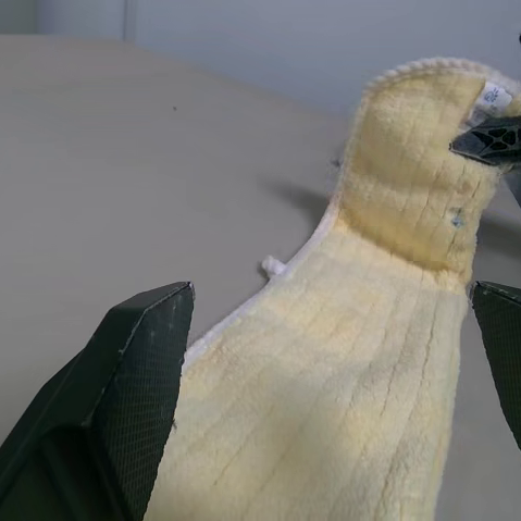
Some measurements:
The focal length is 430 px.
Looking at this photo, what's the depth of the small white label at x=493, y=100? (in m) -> 0.273 m.
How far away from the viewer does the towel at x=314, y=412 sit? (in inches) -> That's 6.7 in.
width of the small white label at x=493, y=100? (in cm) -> 1.9 cm
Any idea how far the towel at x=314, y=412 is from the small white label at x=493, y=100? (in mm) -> Around 228 mm.
